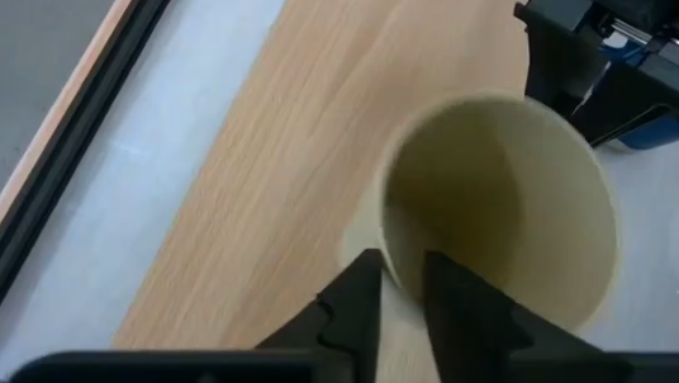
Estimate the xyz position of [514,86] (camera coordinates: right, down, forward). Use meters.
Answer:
(0.129, -0.077, 0.294)

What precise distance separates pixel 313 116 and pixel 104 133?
24.6 centimetres

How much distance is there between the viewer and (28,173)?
36.9cm

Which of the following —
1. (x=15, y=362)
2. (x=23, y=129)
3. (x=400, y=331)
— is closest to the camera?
(x=400, y=331)

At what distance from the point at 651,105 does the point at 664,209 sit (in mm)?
381

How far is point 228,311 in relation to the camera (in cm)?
24.1

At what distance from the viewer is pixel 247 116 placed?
10.62 inches

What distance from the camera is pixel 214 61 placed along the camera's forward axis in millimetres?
435

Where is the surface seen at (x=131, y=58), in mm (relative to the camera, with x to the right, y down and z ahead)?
(-203, -129, 413)

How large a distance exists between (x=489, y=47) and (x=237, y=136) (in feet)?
0.635

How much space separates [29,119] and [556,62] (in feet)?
4.870

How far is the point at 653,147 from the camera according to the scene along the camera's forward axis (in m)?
0.414

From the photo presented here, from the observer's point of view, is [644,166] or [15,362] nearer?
[15,362]

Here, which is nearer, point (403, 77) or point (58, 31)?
point (403, 77)

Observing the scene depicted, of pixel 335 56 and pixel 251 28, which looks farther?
pixel 251 28

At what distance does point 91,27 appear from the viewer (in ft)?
4.367

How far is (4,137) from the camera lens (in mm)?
1236

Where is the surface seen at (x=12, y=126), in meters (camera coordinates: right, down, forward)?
(-0.948, -0.189, 1.245)

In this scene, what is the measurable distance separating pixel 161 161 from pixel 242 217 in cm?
19.5

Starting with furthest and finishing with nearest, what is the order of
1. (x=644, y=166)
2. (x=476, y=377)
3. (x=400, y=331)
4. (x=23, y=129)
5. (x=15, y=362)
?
(x=23, y=129) → (x=644, y=166) → (x=15, y=362) → (x=400, y=331) → (x=476, y=377)

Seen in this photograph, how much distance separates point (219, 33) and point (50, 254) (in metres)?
0.266

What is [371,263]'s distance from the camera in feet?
0.311

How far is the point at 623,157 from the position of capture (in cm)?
44.1
